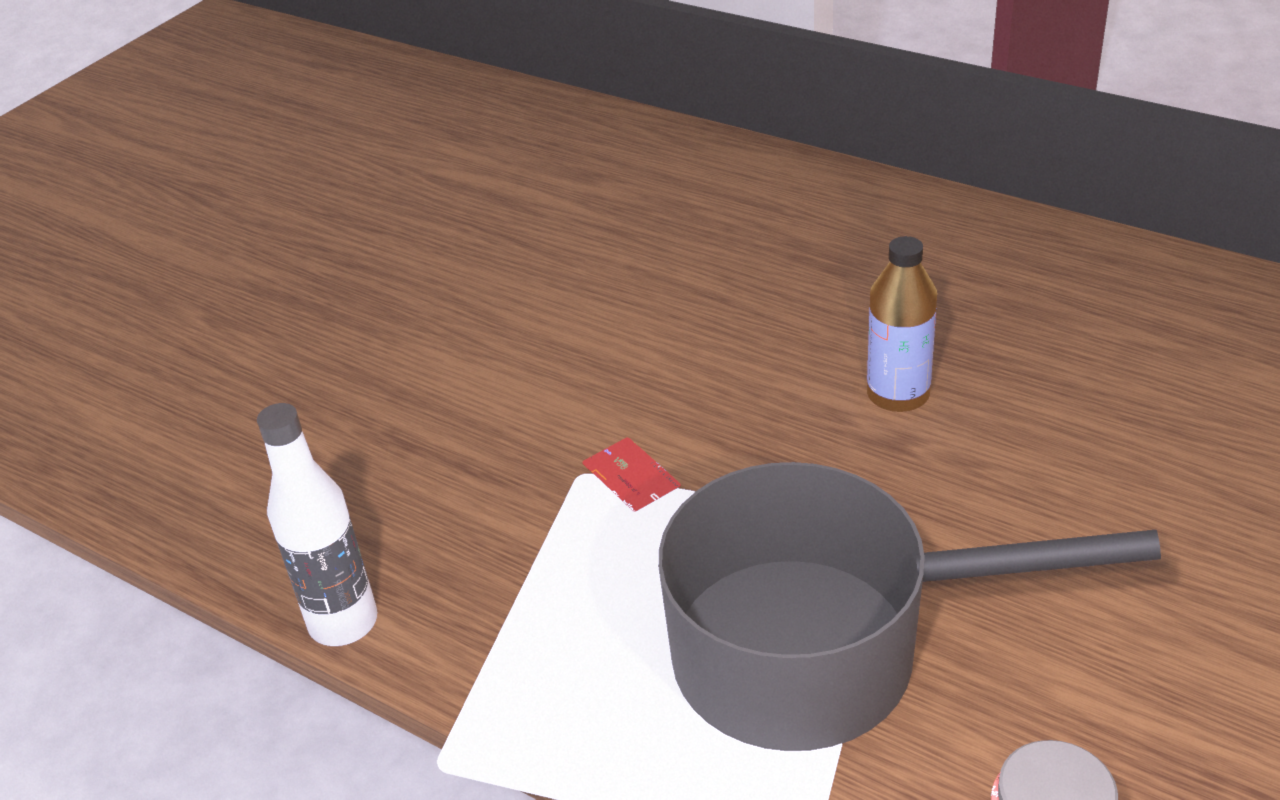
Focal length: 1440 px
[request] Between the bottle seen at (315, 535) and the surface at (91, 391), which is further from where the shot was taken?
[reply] the surface at (91, 391)
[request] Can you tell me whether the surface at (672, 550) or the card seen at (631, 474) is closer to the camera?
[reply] the surface at (672, 550)
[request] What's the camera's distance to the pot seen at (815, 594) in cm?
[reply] approx. 120.1 cm
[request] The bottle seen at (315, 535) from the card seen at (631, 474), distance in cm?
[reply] approx. 32.5 cm
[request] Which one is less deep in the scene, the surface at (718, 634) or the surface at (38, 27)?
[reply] the surface at (718, 634)
